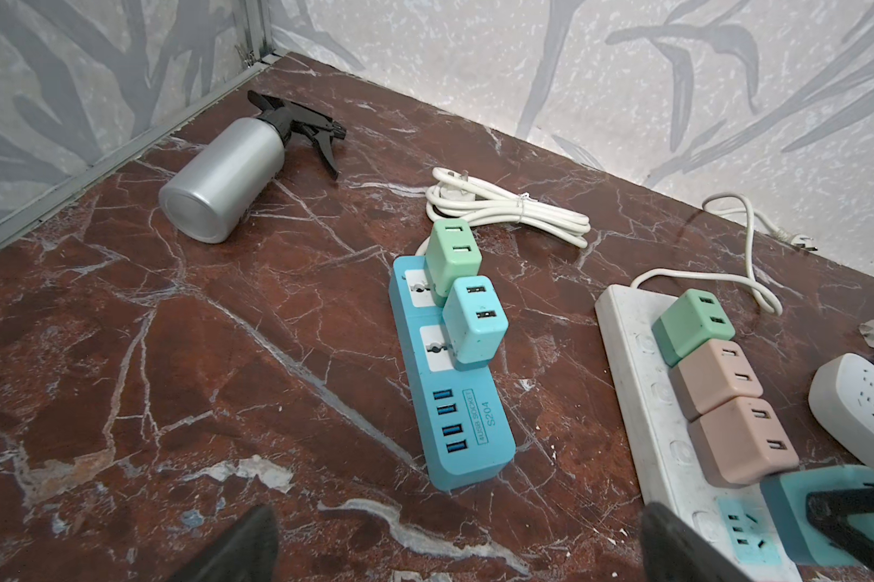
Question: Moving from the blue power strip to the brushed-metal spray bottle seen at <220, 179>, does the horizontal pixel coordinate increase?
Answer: no

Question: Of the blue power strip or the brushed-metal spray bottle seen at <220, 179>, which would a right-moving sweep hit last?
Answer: the blue power strip

